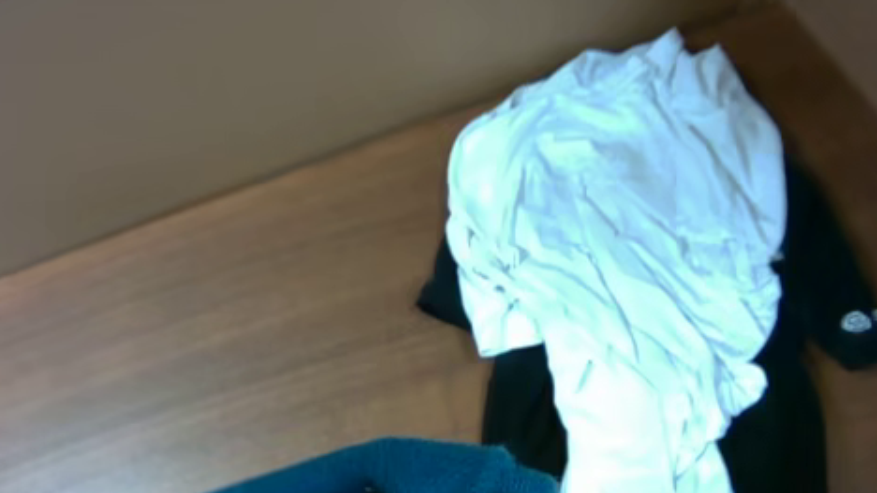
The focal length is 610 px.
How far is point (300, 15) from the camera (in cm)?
51.6
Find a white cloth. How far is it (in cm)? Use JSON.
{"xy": [617, 184], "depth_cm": 58.5}
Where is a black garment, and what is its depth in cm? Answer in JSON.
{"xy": [771, 447], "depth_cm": 46.9}
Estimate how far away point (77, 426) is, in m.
0.60
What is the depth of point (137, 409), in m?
0.60
